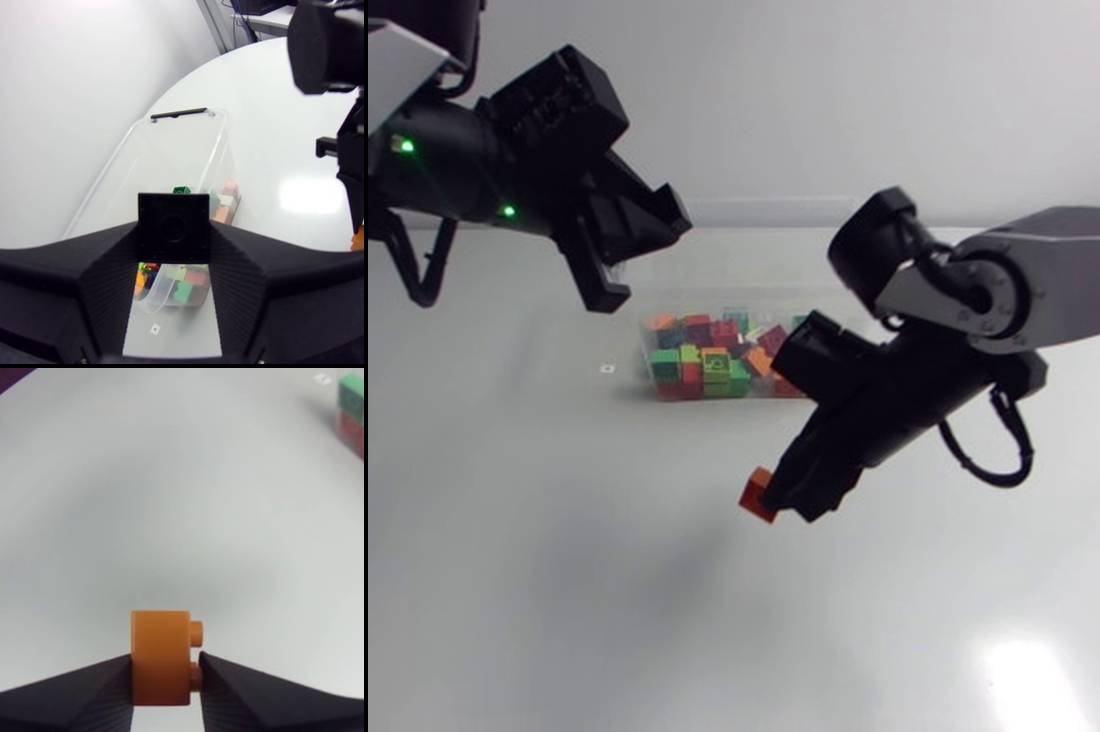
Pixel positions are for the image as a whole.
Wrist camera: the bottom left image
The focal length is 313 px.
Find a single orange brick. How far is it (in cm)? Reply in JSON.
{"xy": [161, 657], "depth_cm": 9.8}
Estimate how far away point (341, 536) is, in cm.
21.1
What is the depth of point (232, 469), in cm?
25.2
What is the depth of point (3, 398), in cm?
42.2
